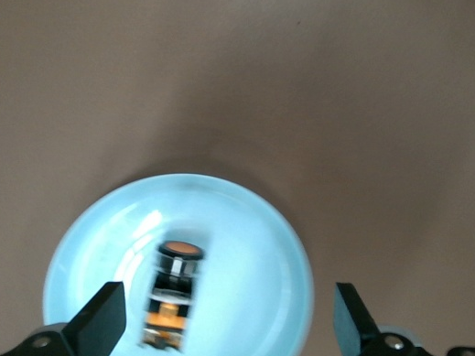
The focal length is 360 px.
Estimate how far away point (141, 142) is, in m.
0.256
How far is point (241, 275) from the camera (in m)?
0.267
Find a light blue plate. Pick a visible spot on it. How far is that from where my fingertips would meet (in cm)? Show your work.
Where the fingertips would meet: at (230, 302), depth ≈ 16.4 cm
Light blue plate: at (253, 306), depth ≈ 27.1 cm
Ahead = object depth - fingertip depth = 27.1 - 16.4 = 10.7 cm
Right of the fingertips ≈ 1.1 cm
Down from the fingertips ≈ 4.3 cm
Distance = √(ahead² + right² + down²) = √(10.7² + 1.1² + 4.3²) = 11.6 cm
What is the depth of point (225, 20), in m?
0.258
